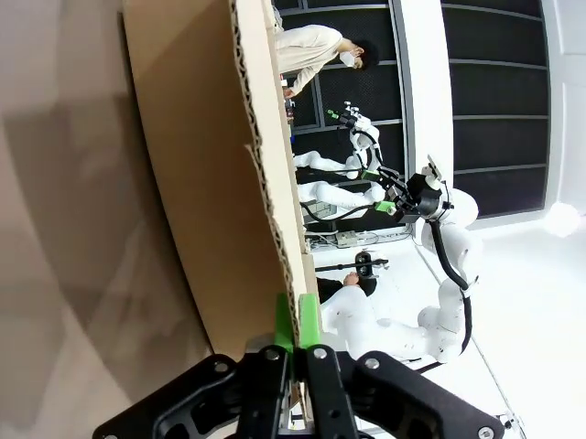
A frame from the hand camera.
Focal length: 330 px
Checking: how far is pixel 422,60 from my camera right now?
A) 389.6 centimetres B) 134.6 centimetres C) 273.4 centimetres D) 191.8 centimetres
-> A
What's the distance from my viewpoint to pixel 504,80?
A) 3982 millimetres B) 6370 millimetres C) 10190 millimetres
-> A
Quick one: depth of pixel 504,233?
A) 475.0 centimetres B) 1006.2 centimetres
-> A
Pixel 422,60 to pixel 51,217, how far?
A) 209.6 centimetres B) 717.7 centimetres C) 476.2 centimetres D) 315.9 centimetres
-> C
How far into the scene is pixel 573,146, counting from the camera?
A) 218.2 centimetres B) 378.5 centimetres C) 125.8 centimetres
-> B
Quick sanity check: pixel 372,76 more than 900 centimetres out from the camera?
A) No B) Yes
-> A
